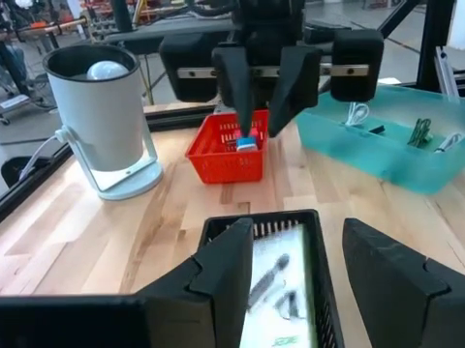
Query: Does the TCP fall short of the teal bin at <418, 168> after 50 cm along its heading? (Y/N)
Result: N
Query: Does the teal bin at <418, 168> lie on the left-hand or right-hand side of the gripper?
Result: right
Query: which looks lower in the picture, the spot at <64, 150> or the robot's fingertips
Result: the robot's fingertips
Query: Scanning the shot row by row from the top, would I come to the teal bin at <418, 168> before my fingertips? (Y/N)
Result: Y
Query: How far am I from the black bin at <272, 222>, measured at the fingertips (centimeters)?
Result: 20.1 cm
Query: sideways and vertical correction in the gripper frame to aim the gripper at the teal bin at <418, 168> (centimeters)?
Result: right: 16.9 cm, down: 6.4 cm
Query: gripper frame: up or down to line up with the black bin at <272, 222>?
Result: down
